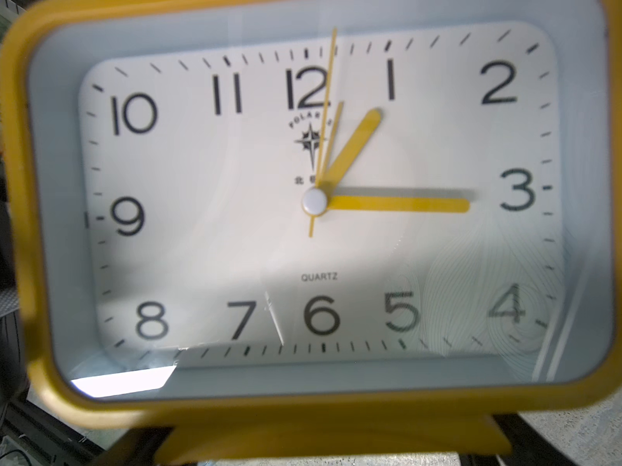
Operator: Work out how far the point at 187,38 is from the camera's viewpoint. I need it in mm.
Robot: The estimated depth of the point at 187,38 from the camera is 68 mm.
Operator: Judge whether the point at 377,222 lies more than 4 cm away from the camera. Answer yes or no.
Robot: Yes
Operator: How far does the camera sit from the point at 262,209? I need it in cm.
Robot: The distance between the lens and the point at 262,209 is 7.0 cm.
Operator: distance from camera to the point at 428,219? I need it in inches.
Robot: The point at 428,219 lies at roughly 2.7 in from the camera.
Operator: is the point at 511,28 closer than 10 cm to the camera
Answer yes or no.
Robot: Yes
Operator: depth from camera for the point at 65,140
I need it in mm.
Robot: Relative to the camera, the point at 65,140 sits at a depth of 74 mm.
